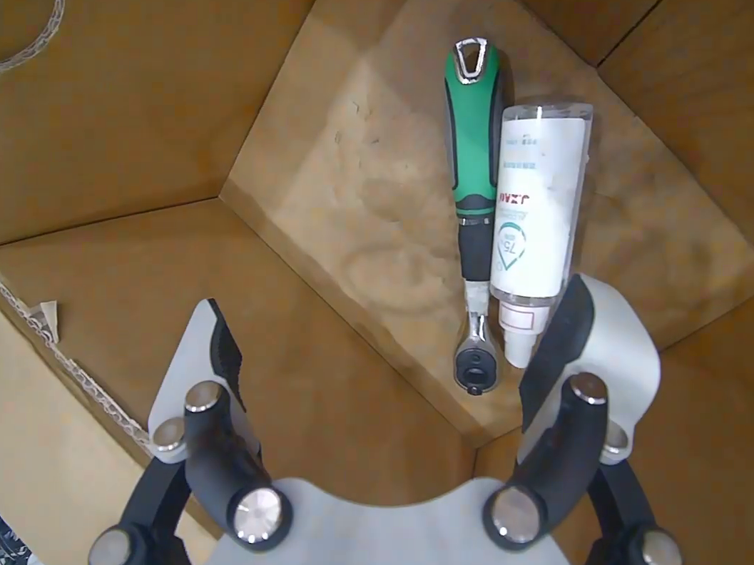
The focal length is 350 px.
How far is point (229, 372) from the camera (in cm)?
9.4
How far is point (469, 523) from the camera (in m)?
0.06
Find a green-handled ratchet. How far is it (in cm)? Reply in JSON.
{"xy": [472, 159], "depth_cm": 18.1}
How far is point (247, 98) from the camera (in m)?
0.22
